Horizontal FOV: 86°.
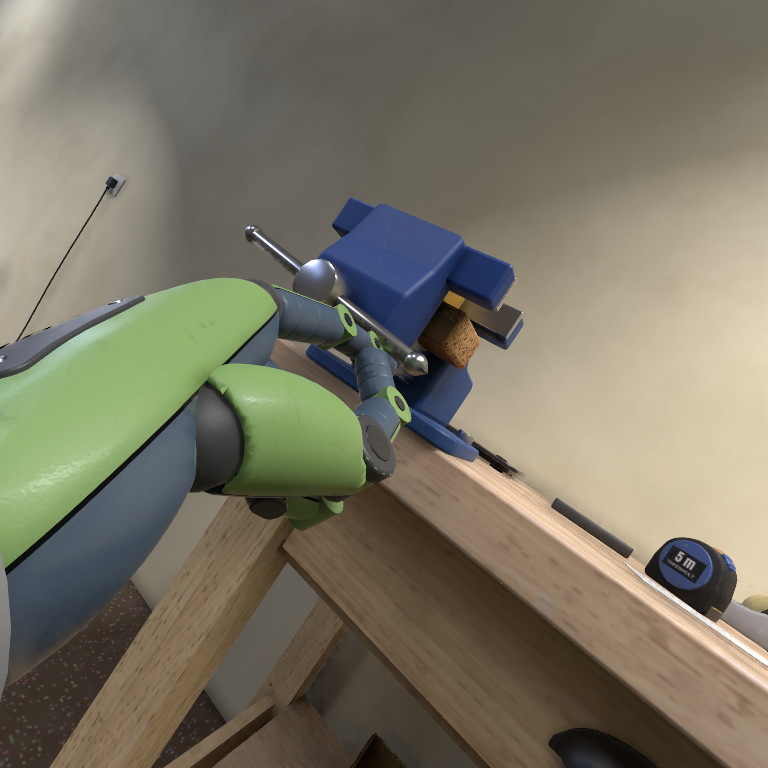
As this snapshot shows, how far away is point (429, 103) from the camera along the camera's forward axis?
47.44 inches

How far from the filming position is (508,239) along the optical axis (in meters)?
1.013

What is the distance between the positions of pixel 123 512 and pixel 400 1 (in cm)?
181.2

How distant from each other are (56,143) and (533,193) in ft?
7.615

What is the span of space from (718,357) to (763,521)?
0.299 m

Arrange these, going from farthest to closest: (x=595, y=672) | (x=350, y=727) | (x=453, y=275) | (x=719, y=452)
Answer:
(x=350, y=727) → (x=719, y=452) → (x=595, y=672) → (x=453, y=275)

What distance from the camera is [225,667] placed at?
1.030 meters

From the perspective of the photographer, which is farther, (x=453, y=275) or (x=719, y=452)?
(x=719, y=452)

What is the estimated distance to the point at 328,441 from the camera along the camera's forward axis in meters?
0.096

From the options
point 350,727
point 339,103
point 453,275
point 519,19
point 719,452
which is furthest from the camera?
point 339,103

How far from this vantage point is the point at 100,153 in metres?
1.842

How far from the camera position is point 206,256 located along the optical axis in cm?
141.5

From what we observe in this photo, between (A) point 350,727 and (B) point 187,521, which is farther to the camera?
(B) point 187,521

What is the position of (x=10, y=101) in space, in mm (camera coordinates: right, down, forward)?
(-2124, -1607, 2351)

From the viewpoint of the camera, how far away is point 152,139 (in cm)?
171.0

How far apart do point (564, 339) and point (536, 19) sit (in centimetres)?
92.9

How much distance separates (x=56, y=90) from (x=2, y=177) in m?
0.535

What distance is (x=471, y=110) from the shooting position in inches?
45.02

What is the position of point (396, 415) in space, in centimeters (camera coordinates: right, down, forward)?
(0.5, 1.2, 15.5)

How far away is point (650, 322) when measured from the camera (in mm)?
852

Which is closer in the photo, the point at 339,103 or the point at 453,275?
the point at 453,275

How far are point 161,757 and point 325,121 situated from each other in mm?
1721

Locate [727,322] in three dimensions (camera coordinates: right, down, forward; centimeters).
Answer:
(66.6, -11.9, 80.2)
